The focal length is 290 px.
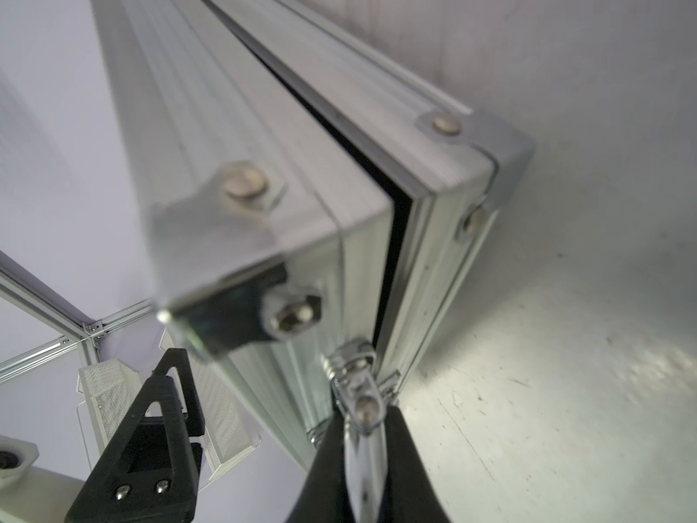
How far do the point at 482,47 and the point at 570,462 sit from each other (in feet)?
0.432

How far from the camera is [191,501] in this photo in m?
0.215

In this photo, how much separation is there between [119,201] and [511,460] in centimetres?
77.2

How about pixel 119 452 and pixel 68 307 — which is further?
pixel 68 307

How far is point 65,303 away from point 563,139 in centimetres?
100.1

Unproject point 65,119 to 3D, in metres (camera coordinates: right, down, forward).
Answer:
(-0.454, -0.214, 0.494)

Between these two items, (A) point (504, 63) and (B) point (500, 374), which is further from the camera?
(B) point (500, 374)

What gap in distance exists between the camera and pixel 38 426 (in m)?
0.736

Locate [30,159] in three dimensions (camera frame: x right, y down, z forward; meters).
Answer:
(-0.519, -0.156, 0.508)

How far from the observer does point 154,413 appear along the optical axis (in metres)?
0.232

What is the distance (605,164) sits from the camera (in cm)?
6.0

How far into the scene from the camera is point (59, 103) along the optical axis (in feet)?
1.562

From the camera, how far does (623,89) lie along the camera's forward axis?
2.08 inches

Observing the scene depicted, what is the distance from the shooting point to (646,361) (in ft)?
0.230

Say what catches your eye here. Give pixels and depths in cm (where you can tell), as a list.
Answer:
- silver case (231, 136)
- chrome handle (362, 408): 7.0 cm

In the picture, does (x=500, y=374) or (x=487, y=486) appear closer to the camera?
(x=500, y=374)

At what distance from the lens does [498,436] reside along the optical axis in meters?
0.133

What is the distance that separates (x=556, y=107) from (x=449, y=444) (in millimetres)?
177
